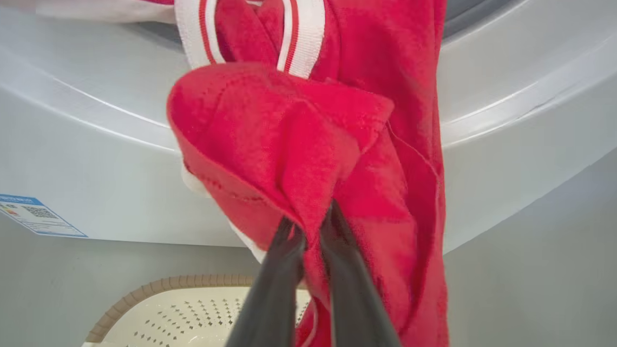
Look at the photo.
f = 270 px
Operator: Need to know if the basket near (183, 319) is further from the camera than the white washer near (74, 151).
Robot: Yes
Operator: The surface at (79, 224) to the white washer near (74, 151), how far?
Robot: 19.1 centimetres
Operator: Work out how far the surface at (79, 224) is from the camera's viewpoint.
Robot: 33.9 centimetres
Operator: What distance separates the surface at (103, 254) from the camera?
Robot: 38.4 centimetres
